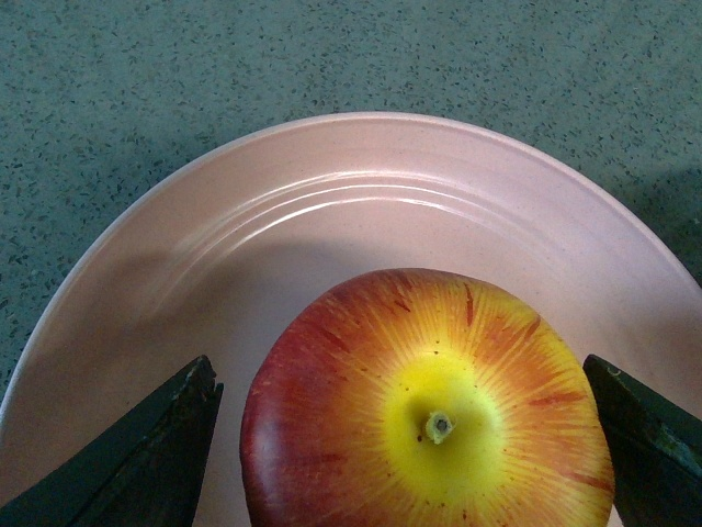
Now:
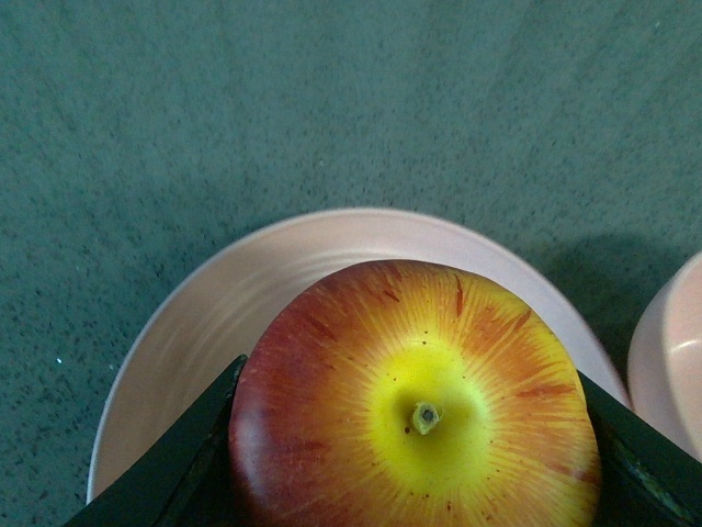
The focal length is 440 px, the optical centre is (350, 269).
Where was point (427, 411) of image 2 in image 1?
moved
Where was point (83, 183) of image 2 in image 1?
[17, 78]
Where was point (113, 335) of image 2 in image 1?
[49, 275]
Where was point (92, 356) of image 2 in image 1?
[19, 301]
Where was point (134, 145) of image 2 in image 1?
[88, 34]
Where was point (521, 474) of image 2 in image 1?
moved
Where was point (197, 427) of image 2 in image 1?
on the gripper
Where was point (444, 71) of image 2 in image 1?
out of view
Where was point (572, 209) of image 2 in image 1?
[648, 136]
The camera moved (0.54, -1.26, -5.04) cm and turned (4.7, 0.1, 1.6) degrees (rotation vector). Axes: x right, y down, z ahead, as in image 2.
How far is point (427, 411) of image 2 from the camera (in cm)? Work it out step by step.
In image 1: it moved, so can't triangulate
Estimated depth ≈ 7.0 cm
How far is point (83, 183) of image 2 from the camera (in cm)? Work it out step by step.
In image 1: (17, 78)
Lens distortion: small
Without the rotation = (17, 78) rotated by (-4.7, -0.1, -1.6) degrees = (21, 128)
Parallax in x = 21 - 83 = -62 px
Pixels from centre = 21 - 350 = -329 px
Depth = (focal length × move right - pixels from centre × move ahead) / parallax = (440 × 0.54 - (-329) × (-5.04)) / (-62) = (237.6 - 1658.16) / (-62) = -1420.56 / (-62) = 22.9 cm
